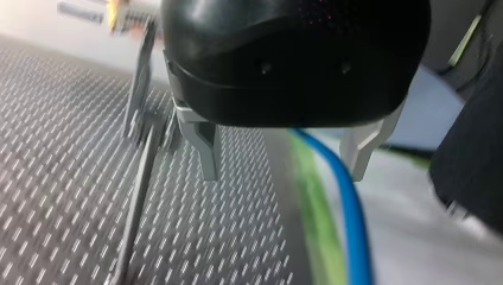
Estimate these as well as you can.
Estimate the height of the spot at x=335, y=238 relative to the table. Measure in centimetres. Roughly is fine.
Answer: 0 cm
